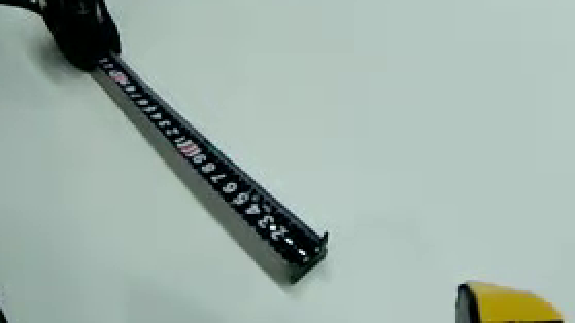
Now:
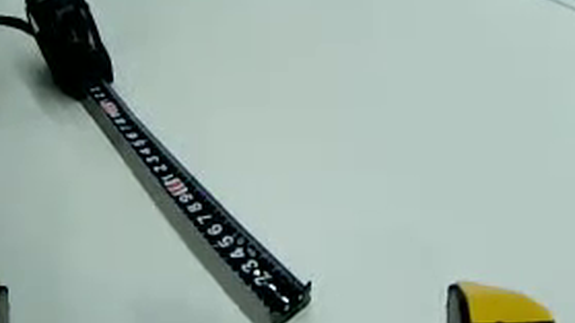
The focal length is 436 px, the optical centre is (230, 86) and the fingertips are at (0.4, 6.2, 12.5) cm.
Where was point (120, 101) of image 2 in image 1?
[129, 70]
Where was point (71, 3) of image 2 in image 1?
out of view
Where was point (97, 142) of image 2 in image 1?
[108, 111]
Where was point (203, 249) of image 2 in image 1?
[218, 207]
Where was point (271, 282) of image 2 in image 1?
[287, 236]
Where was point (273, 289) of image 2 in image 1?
[289, 242]
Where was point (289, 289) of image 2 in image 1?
[305, 242]
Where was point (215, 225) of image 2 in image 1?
[230, 183]
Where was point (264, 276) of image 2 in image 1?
[281, 231]
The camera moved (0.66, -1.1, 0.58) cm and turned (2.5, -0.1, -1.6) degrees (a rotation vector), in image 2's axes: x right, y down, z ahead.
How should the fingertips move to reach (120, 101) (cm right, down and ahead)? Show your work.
Same point in image 1: (129, 70)
Lens distortion: small
Without the rotation = (129, 70) rotated by (-2.5, 0.1, 1.6) degrees = (130, 86)
Parallax in y = 86 - 101 = -15 px
Pixels from centre = 86 - 86 = 0 px
Depth = (focal length * move down - pixels from centre * move ahead) / parallax = (436 * (-1.1) - 0 * 0.58) / (-15) = (-479.6 - 0) / (-15) = -479.6 / (-15) = 32.0 cm
Right of the camera ≈ -8.3 cm
Down from the camera ≈ 1.1 cm
From the fingertips = (right, down, depth) - fingertips = (-8.3, 1.1, 32.0) - (0.4, 6.2, 12.5) = (-8.7, -5.1, 19.5) cm
Would the fingertips close on that exact spot? no
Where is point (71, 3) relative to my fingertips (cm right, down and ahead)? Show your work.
Same point in image 1: out of view, so can't triangulate
Depth by eye ≈ 32.0 cm
Right of the camera ≈ -12.4 cm
Down from the camera ≈ -6.5 cm
From the fingertips = (right, down, depth) - fingertips = (-12.4, -6.5, 32.0) - (0.4, 6.2, 12.5) = (-12.8, -12.7, 19.5) cm
Would the fingertips close on that exact spot? no
